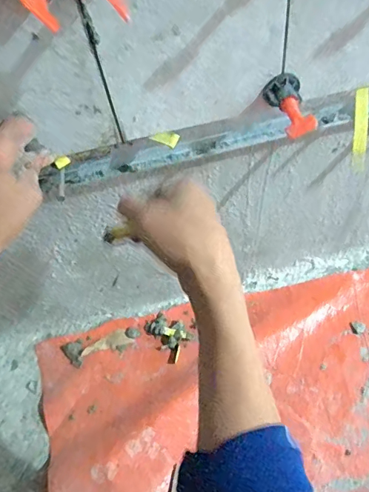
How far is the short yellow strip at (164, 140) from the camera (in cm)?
41.1
